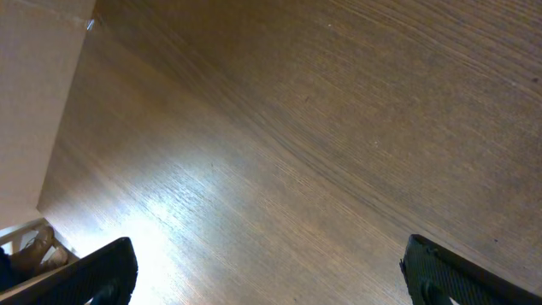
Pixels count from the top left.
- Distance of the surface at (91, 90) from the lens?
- Approximately 0.449 metres.
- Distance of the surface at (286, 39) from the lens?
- Approximately 0.315 metres.
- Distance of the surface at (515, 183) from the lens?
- Approximately 0.246 metres.
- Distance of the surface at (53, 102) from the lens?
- Approximately 0.466 metres.
